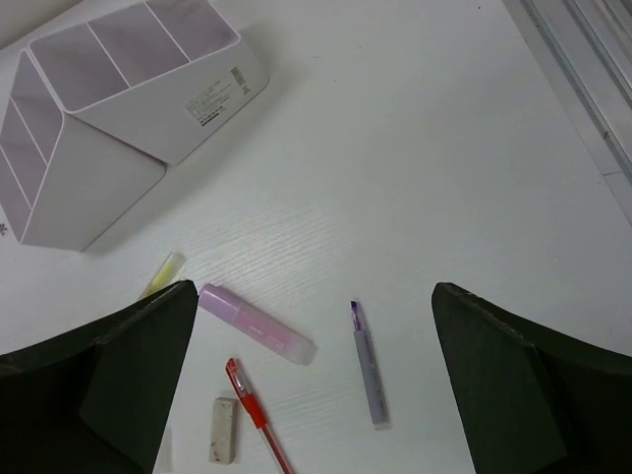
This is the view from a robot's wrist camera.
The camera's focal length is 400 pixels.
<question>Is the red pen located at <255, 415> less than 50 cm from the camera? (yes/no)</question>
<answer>Yes</answer>
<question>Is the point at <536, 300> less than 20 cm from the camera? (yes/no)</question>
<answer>No</answer>
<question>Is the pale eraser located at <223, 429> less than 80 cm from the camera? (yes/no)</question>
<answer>Yes</answer>
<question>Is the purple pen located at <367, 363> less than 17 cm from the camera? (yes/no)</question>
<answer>No</answer>
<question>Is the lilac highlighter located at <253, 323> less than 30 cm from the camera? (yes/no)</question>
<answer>No</answer>
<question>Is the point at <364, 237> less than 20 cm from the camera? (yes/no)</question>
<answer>No</answer>
